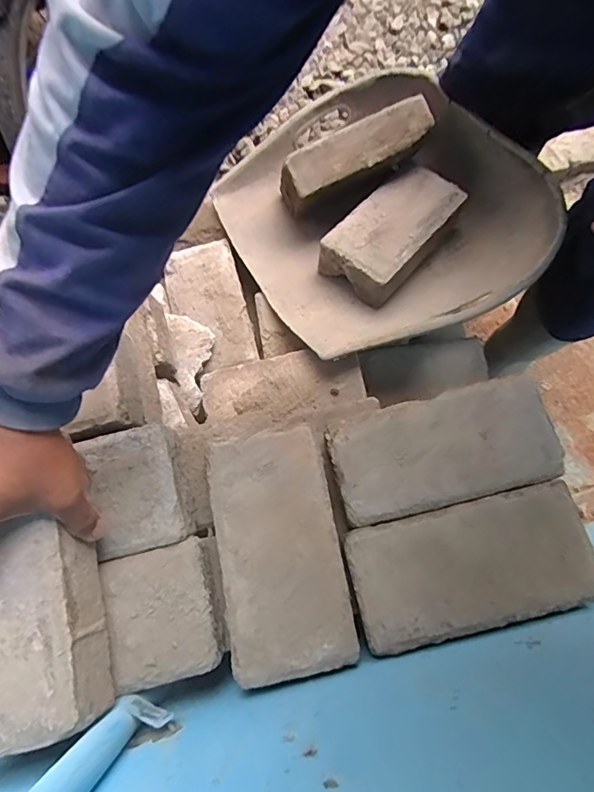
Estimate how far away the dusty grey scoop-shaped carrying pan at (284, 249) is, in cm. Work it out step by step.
Edges: (274, 311), (527, 151)
Actual span ≈ 41.3 cm
Apparent span = √((527 − 274)² + (311 − 151)²) = 299 px
Focal length ≈ 480 px
Distance = focal length × actual span / apparent span = 480 × 41.3 / 299 = 66.3 cm
